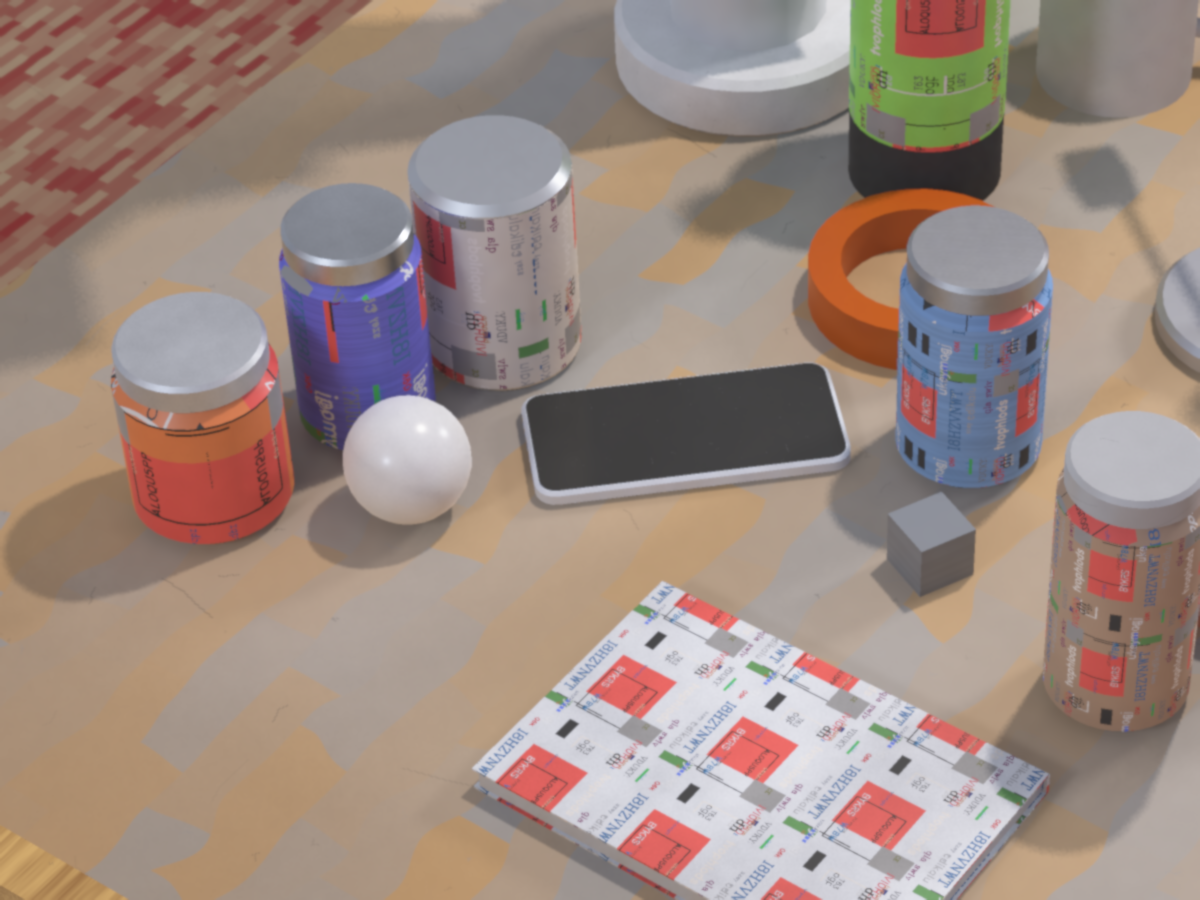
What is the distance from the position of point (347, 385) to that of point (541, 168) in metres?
0.13

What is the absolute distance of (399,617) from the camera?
55.62 inches

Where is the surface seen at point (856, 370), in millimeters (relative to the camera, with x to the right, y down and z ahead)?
(119, -37, 1520)

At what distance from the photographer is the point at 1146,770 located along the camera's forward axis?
1.33m

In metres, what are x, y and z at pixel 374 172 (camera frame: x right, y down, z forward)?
(-0.113, -0.140, 1.645)

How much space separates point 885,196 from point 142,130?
1.74m

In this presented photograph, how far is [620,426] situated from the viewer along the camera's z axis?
1485mm

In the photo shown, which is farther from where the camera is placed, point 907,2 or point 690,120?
point 690,120

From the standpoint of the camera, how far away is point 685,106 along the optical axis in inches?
64.88

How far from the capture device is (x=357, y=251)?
141.7 centimetres

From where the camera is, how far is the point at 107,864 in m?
1.32

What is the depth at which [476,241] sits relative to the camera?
1.45 metres

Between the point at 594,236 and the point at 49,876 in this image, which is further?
the point at 594,236

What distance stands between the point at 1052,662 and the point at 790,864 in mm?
145

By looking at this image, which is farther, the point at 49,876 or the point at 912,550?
the point at 912,550

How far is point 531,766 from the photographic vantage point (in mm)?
1330

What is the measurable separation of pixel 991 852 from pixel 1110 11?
0.50 meters
